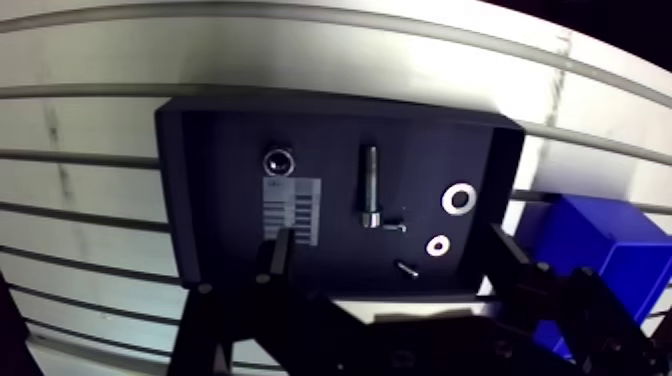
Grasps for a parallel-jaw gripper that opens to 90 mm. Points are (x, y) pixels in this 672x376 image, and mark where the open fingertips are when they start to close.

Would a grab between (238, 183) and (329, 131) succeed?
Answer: Yes

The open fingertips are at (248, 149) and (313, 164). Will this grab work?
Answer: Yes

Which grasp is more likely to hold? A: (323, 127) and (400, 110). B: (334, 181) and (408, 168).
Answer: B

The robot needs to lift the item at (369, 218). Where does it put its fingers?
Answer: [[332, 198], [404, 180]]

